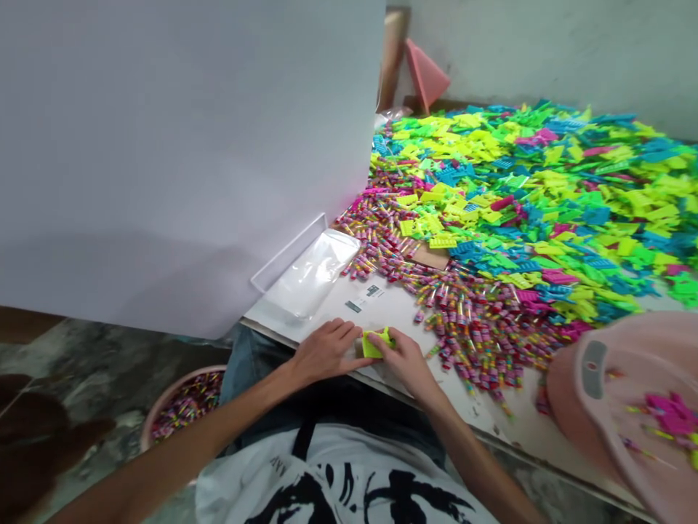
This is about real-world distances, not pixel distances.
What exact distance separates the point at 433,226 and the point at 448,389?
41.9 centimetres

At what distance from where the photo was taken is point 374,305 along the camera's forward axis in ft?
1.496

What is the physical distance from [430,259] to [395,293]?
0.428 feet

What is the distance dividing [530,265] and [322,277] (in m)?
0.447

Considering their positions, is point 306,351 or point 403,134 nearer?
point 306,351

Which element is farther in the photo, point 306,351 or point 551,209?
point 551,209

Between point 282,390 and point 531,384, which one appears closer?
point 282,390

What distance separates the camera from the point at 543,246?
54.8 centimetres

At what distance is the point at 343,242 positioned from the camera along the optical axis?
0.506m

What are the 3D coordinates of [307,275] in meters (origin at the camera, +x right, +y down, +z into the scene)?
(-0.082, 0.036, 0.449)

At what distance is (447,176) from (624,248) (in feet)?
1.544

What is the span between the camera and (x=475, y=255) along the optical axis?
502mm

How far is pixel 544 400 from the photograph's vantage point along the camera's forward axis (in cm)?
37.3

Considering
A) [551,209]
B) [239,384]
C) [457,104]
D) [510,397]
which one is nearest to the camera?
[510,397]

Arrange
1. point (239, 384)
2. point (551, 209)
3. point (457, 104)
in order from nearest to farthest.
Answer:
1. point (239, 384)
2. point (551, 209)
3. point (457, 104)

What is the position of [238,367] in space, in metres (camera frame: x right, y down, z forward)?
(-0.217, 0.275, 0.442)

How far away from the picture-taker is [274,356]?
45.9 centimetres

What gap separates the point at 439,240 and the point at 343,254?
0.219 m

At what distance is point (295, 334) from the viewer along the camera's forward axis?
41.5cm

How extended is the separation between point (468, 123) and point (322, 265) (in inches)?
28.90

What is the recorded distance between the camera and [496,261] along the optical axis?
0.507 metres

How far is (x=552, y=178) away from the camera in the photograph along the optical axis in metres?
0.612

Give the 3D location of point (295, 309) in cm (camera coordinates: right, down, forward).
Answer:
(-10.0, 11.8, 42.5)
